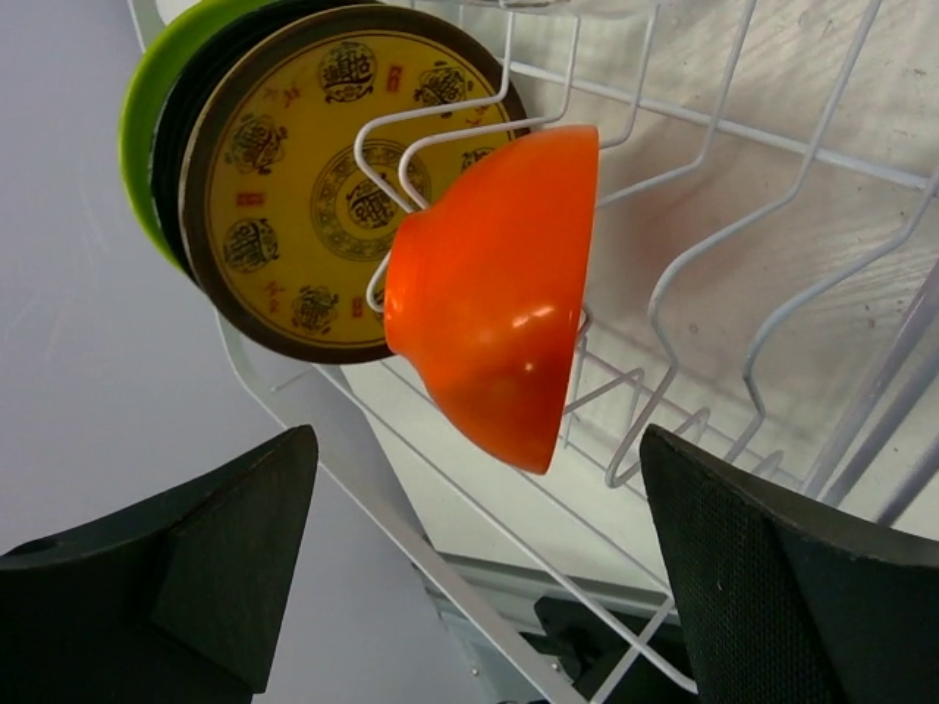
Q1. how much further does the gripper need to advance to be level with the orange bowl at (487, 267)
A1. Approx. 2.7 cm.

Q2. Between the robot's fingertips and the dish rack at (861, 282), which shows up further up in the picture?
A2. In the picture, the dish rack at (861, 282) appears further up.

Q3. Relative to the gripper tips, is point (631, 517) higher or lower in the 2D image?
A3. Point (631, 517) is lower in the 2D image.

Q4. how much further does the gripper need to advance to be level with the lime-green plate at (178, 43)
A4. Approx. 15.0 cm.

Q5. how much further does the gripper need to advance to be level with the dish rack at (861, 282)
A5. Approx. 6.0 cm.

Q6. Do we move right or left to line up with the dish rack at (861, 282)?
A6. Right, I think.

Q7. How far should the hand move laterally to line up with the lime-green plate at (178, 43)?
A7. 11.4 cm to the left, approximately.

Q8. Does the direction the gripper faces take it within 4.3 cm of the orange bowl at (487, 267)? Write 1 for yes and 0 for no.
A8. 1

